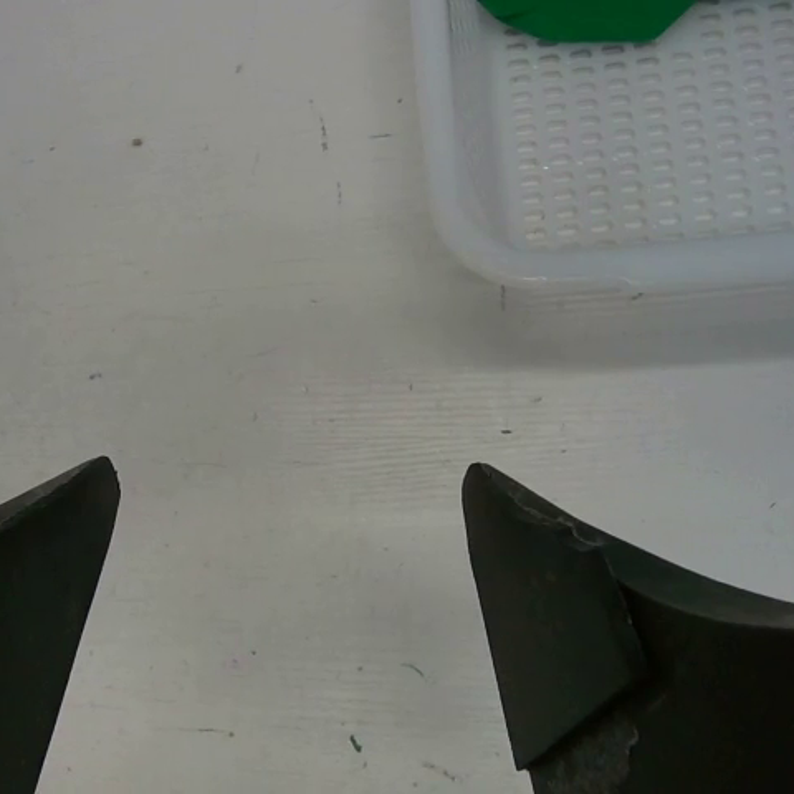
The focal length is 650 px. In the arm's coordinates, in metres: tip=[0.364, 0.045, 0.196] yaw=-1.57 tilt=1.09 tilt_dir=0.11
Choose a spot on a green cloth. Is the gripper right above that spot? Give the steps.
Green cloth: pixel (551, 28)
Where the gripper would land: (374, 509)
Error right in the picture ≈ 0.096 m
Error up in the picture ≈ 0.244 m
Picture right, in the arm's axes = (cos(yaw), sin(yaw)) = (cos(-1.57), sin(-1.57)) = (0.001, -1.000)
Picture up, in the arm's axes = (-sin(yaw), cos(yaw)) = (1.000, 0.001)
Move = error right * picture right + error up * picture up = 0.096 * (0.001, -1.000) + 0.244 * (1.000, 0.001) = (0.244, -0.096) m
Goal = tip + move = (0.364, 0.045) + (0.244, -0.096) = (0.608, -0.051) m
Distance to move = sqrt(0.244^2 + (-0.096)^2) = 0.262 m
Lined up (within 0.02 m)? 0.262 >= 0.02, so no
